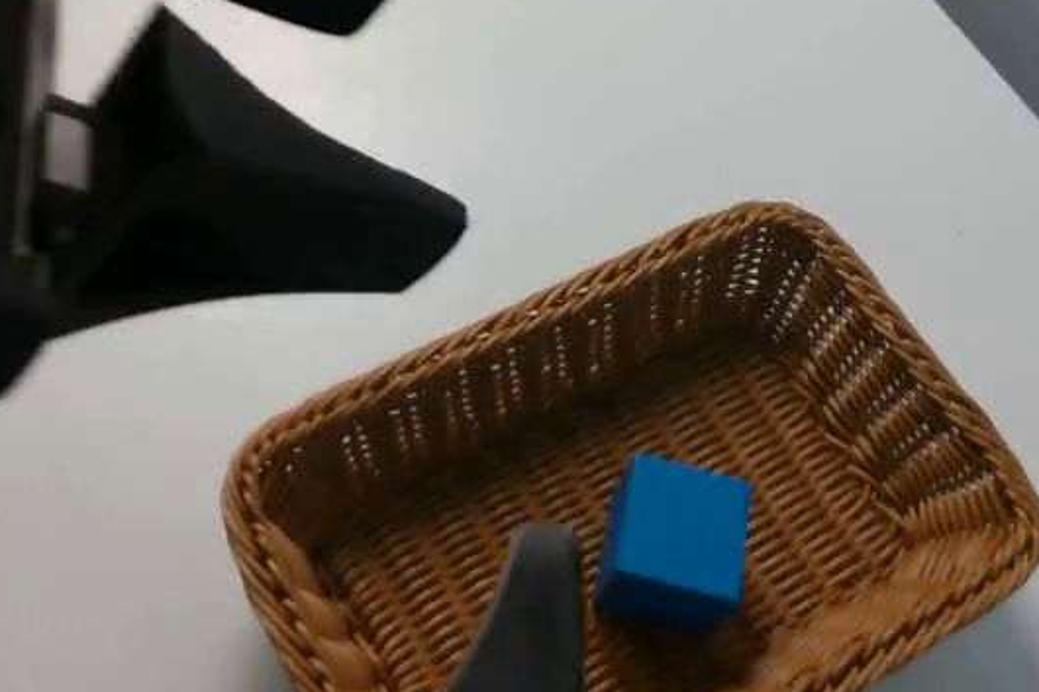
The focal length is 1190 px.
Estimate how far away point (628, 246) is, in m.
0.615
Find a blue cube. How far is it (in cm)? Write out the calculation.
Pixel: (675, 542)
Edges: (662, 623), (691, 465)
Span in pixels = √((691 − 662)² + (623 − 465)²) = 161 px
True span ≈ 6.6 cm
Depth = focal length × true span / span in pixels = 1190 × 6.6 / 161 = 48.8 cm
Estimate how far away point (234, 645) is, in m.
0.492
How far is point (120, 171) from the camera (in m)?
0.161
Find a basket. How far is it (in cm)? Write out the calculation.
Pixel: (273, 500)
Edges: (292, 687), (953, 379)
Span in pixels = √((953 − 292)² + (687 − 379)²) = 729 px
True span ≈ 30.3 cm
Depth = focal length × true span / span in pixels = 1190 × 30.3 / 729 = 49.5 cm
